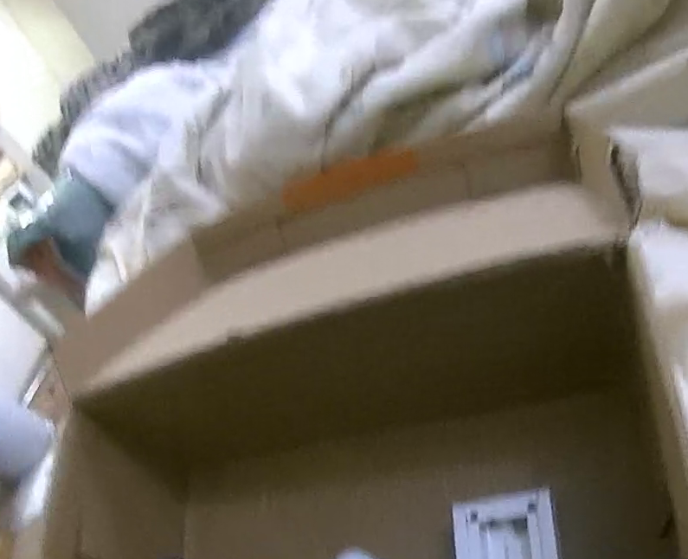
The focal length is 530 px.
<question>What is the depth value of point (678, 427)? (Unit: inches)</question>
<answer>About 4.6 inches.</answer>
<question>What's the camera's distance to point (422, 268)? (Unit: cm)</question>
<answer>About 20.3 centimeters.</answer>
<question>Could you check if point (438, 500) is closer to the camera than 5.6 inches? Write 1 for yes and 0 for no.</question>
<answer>0</answer>
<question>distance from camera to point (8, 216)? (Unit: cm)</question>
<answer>About 259.9 centimeters.</answer>
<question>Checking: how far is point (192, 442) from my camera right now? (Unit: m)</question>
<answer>About 0.300 meters.</answer>
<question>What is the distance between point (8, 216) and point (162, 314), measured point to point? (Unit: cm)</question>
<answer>About 289.7 centimeters.</answer>
